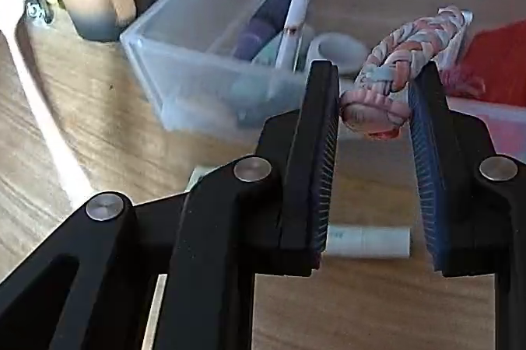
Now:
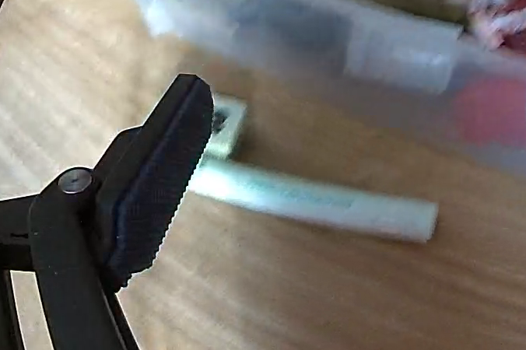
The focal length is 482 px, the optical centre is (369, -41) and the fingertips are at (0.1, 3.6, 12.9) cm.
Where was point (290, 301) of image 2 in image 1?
[305, 318]
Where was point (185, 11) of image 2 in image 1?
[193, 108]
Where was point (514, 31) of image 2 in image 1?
[457, 84]
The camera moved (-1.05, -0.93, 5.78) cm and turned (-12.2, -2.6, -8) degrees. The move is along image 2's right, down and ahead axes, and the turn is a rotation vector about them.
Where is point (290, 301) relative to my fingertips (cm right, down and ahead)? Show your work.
In image 1: (305, 318)
Lens distortion: too large to triangulate
Estimated depth ≈ 14.2 cm
Right of the camera ≈ -2.9 cm
Down from the camera ≈ 12.5 cm
From the fingertips = (right, down, depth) - fingertips = (-2.9, 12.5, 14.2) - (0.1, 3.6, 12.9) = (-3.0, 8.9, 1.3) cm
If I closed now, would that point be between the fingertips? no
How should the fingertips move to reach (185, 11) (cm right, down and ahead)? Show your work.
In image 1: (193, 108)
Lens distortion: too large to triangulate
Estimated depth ≈ 21.4 cm
Right of the camera ≈ -8.6 cm
Down from the camera ≈ 2.4 cm
From the fingertips = (right, down, depth) - fingertips = (-8.6, 2.4, 21.4) - (0.1, 3.6, 12.9) = (-8.7, -1.2, 8.5) cm
If I closed now, would that point be between the fingertips? no
